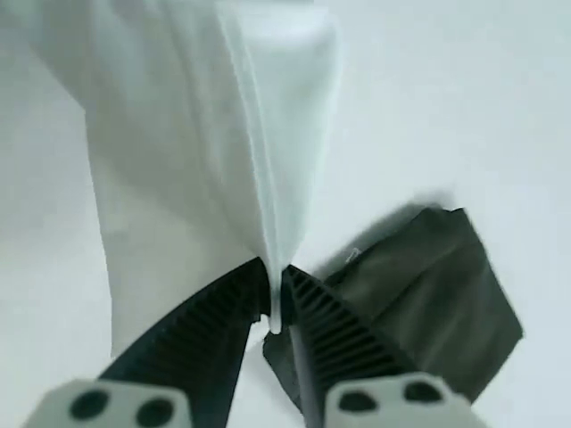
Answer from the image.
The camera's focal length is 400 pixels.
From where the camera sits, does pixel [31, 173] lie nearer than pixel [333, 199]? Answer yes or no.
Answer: Yes
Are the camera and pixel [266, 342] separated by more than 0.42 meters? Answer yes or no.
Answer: No
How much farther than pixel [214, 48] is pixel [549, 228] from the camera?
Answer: Approx. 0.122 meters
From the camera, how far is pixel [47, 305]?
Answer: Approx. 0.211 meters
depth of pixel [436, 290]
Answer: Approx. 0.280 meters
